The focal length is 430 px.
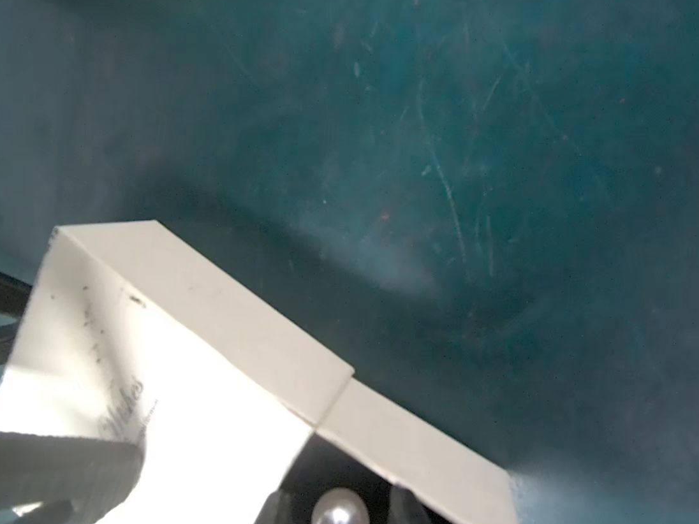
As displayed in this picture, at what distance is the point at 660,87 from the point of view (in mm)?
105

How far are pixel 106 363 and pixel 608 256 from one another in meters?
0.12

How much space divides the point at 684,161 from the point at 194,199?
128mm

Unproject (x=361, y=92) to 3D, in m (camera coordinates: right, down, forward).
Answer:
(0.003, -0.043, 0.119)

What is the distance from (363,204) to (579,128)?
0.181 feet

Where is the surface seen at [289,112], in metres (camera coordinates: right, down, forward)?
(-0.018, -0.040, 0.124)

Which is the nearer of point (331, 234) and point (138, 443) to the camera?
point (138, 443)

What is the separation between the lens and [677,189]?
106 mm

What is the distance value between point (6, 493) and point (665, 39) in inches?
6.35

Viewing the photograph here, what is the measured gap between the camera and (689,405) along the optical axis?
0.11m

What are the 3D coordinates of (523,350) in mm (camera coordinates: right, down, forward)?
(46, 22, 116)

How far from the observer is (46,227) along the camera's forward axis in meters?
0.14

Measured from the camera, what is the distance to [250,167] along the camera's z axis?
0.418ft

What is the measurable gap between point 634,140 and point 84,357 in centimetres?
14.1

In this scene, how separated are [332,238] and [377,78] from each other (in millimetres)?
42

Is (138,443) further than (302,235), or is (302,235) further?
(302,235)

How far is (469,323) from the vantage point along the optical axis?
0.388 ft

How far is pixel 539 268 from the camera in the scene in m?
0.11

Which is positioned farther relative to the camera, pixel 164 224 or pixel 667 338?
pixel 164 224

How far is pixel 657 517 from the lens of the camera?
0.11m

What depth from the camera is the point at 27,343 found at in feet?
0.34
